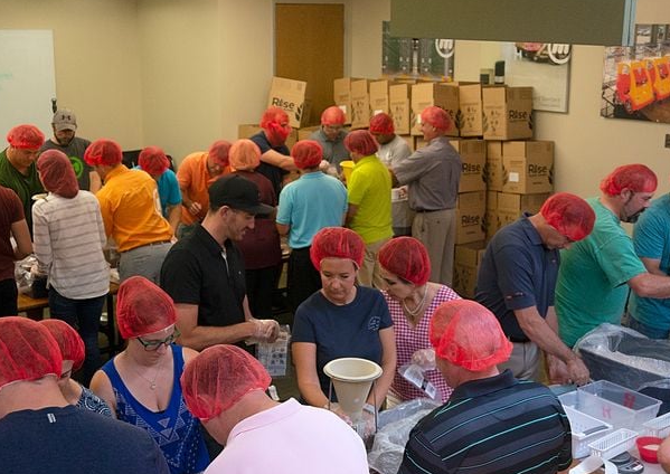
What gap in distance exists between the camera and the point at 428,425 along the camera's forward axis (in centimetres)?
204

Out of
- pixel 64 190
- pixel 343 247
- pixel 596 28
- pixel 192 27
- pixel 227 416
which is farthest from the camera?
pixel 192 27

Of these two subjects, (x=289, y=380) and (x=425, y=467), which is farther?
(x=289, y=380)

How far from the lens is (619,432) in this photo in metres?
2.78

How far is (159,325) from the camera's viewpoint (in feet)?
8.30

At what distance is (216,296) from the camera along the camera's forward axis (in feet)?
10.4

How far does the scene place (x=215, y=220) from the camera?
3.18 m

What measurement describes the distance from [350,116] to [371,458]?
5.60 metres

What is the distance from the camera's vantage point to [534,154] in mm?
6566

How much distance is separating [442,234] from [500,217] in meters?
0.72

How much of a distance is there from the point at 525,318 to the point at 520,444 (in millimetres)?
1302

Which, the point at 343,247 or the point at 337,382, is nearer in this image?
the point at 337,382

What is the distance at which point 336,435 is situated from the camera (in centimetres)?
185

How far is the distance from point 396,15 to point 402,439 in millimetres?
1498

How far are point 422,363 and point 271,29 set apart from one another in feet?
19.3

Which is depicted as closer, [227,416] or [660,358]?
[227,416]

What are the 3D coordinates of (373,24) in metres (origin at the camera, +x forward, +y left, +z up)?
(8.37, -0.40, 2.22)

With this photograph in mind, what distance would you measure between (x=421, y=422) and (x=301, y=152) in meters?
3.34

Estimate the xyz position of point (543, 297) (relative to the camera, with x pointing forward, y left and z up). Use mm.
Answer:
(3441, -894, -262)

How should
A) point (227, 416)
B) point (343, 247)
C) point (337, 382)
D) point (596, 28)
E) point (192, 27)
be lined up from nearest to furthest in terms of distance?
point (596, 28) → point (227, 416) → point (337, 382) → point (343, 247) → point (192, 27)

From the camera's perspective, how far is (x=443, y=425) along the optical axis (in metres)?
2.02

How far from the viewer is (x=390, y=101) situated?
7327 mm

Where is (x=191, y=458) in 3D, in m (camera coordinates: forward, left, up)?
(2.56, 0.46, -0.71)
